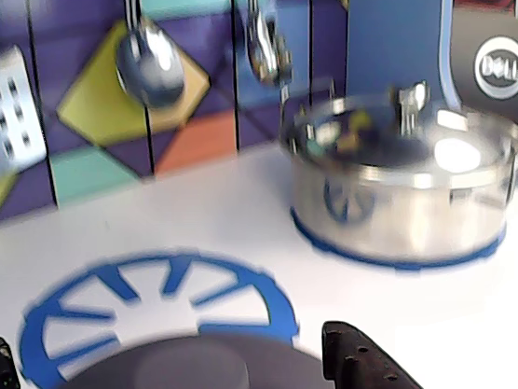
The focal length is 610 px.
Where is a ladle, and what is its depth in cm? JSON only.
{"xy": [149, 67], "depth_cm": 27.4}
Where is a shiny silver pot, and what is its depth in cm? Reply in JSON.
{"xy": [403, 194], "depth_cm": 22.9}
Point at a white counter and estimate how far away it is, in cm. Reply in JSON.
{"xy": [227, 212], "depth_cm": 29.9}
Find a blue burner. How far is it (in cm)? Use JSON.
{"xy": [88, 305], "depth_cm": 22.6}
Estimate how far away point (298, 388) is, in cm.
17.7
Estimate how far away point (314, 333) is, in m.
0.207
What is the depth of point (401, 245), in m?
0.243
